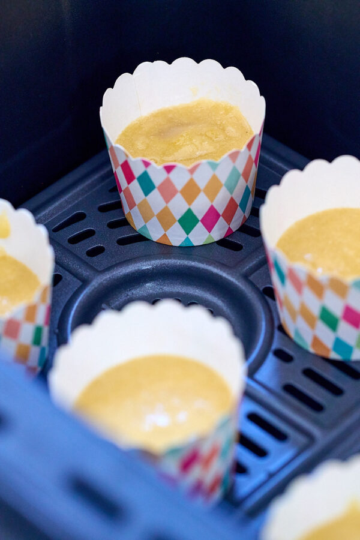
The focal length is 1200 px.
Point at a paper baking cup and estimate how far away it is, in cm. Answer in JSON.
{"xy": [155, 339], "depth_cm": 38.3}
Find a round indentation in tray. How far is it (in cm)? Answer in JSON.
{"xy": [180, 289], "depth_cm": 45.7}
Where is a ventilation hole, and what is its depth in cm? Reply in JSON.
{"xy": [96, 498], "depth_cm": 31.8}
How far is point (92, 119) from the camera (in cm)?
50.1
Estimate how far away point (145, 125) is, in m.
0.489
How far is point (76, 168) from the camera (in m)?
0.500
